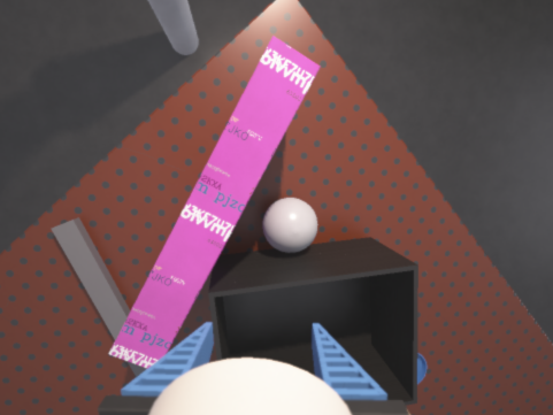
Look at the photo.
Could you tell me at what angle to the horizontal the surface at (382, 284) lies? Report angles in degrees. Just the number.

90

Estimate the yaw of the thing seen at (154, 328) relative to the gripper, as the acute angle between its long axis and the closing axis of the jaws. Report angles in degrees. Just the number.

61

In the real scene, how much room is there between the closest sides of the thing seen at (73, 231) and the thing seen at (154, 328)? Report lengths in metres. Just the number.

0.028

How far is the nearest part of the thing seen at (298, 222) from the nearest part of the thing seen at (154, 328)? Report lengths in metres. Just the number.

0.032

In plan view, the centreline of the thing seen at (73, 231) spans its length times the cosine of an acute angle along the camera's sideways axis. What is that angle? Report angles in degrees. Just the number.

69

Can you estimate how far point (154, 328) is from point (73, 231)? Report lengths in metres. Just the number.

0.151

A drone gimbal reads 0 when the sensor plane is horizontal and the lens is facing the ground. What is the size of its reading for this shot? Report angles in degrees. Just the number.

13

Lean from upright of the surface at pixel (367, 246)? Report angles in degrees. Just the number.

0

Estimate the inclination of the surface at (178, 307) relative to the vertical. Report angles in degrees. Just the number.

90

